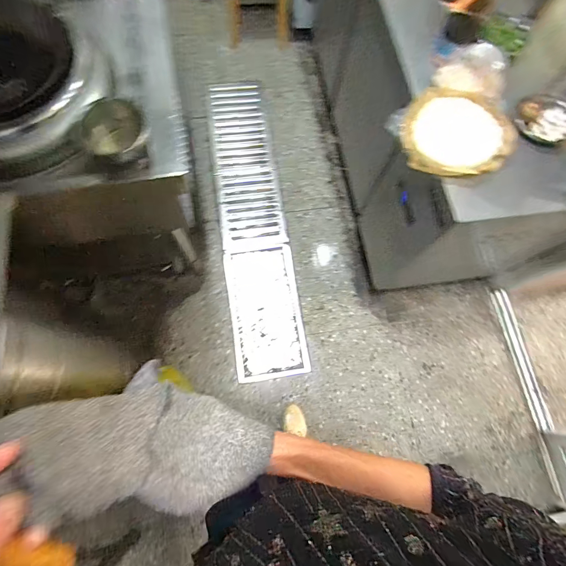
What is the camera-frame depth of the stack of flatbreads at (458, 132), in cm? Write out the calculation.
Opposite edges: (399, 133), (517, 134)
True size across the view ≈ 27.2 cm
Apparent size = sqrt((517 - 399)^2 + (134 - 133)^2) = 118 px
Focal length ≈ 330 px
Depth = focal length * true size / apparent size = 330 * 27.2 / 118 = 76.1 cm
